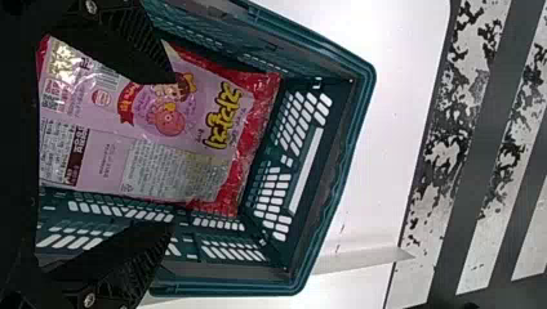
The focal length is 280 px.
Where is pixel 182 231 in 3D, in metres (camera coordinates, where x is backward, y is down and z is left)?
(-0.280, 0.078, 0.091)

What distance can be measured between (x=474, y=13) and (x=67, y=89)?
1.92m

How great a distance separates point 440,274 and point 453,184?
0.69m

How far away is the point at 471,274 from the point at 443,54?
5.627ft

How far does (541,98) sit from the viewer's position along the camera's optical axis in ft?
6.36

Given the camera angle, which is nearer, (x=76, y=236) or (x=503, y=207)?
(x=76, y=236)

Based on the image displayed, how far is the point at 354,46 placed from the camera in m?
0.39

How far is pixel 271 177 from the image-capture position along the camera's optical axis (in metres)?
0.33

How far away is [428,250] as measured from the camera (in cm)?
184.0

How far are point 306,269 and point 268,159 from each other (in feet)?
0.47

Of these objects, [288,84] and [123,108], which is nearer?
[123,108]

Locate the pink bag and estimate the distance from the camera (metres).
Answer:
[194,121], 0.282 metres

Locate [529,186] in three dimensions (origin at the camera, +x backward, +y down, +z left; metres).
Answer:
(-2.151, 0.256, -1.986)

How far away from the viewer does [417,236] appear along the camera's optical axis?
1756 millimetres

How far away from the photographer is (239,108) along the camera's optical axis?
30.2cm

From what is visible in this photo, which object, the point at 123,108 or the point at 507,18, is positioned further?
the point at 507,18

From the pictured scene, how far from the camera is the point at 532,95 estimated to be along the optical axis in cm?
188.9

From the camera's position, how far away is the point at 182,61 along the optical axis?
0.27m

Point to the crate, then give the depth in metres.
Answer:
(323, 193), 0.234 metres
